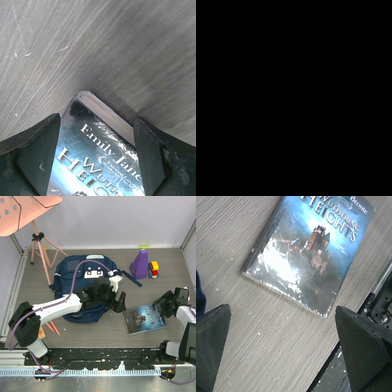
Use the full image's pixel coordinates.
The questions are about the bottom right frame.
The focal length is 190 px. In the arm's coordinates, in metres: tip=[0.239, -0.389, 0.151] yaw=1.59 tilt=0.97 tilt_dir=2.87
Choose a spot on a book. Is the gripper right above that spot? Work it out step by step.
Book: at (310, 249)
Where the gripper would land: (245, 301)
Error right in the picture ≈ 0.095 m
Error up in the picture ≈ 0.079 m
Picture right, in the arm's axes = (cos(yaw), sin(yaw)) = (cos(1.59), sin(1.59)) = (-0.019, 1.000)
Picture up, in the arm's axes = (-sin(yaw), cos(yaw)) = (-1.000, -0.019)
Move = error right * picture right + error up * picture up = 0.095 * (-0.019, 1.000) + 0.079 * (-1.000, -0.019) = (-0.081, 0.093) m
Target = tip + move = (0.239, -0.389) + (-0.081, 0.093) = (0.158, -0.296) m
Distance to move = sqrt((-0.081)^2 + 0.093^2) = 0.123 m
Lined up (within 0.02 m)? 0.123 >= 0.02, so no
